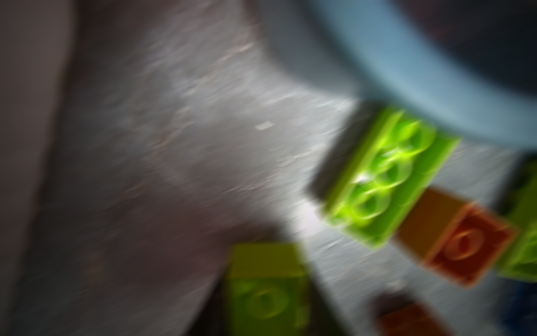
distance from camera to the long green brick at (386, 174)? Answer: Maybe 9.0cm.
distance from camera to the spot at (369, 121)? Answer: Roughly 9.1cm from the viewpoint.
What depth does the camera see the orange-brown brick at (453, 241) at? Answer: Around 8.6cm.
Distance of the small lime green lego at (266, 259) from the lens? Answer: 8.0cm.
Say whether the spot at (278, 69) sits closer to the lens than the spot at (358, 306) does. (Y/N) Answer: Y
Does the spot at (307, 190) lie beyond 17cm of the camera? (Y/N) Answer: N
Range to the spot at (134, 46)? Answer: The depth is 7.4cm.
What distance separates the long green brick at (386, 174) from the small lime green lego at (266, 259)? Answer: Just about 6.7cm.
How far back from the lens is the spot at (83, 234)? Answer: It's 9.0cm away.
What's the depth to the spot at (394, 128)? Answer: Roughly 8.4cm from the viewpoint.
